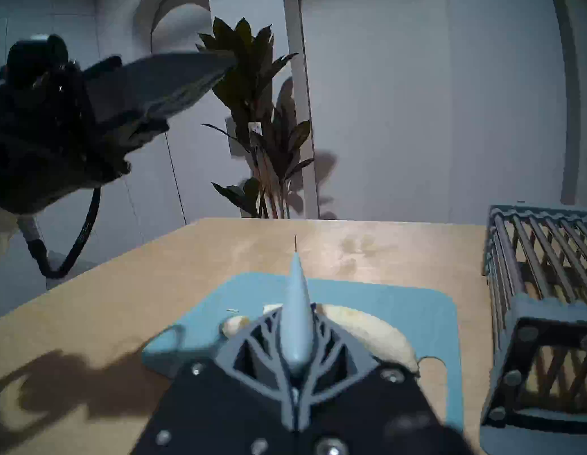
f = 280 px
What depth would a depth sensor at the camera report for the spot at [416, 77] in m? Number only.
1.35
Would the spot at [474, 96] be more than 0.63 metres from the camera in this shot?
Yes.
What's the z-distance of the spot at [404, 74] from the camera in m? Number only.
1.37
Find the real distance, not the image one, between the spot at [565, 294] and the spot at [130, 34]. [m] Number only.
2.67
What's the camera depth reading for the spot at [330, 37] in m? Number only.
1.47
